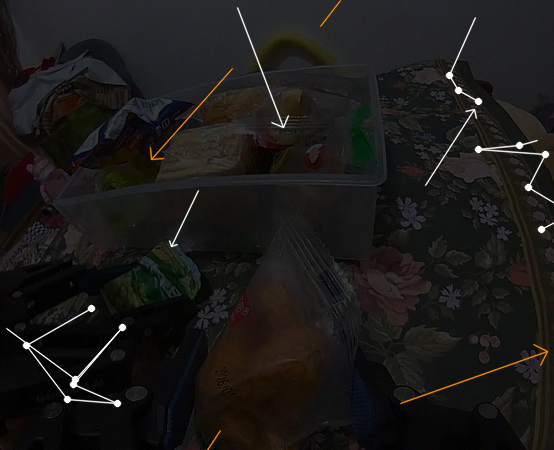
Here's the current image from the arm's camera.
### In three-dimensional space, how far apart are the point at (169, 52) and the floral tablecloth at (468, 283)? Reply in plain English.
164.3 centimetres or so.

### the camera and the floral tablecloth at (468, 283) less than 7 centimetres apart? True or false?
False

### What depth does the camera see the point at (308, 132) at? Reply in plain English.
16.1 centimetres or so.

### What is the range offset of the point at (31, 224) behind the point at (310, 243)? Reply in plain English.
Around 70.0 centimetres, I think.

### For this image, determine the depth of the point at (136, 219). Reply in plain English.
Estimated at 19.8 centimetres.

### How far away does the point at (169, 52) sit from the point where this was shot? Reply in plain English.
That's 130.1 centimetres.

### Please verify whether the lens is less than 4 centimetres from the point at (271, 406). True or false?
False

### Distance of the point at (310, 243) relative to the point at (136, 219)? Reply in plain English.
About 14.8 centimetres.

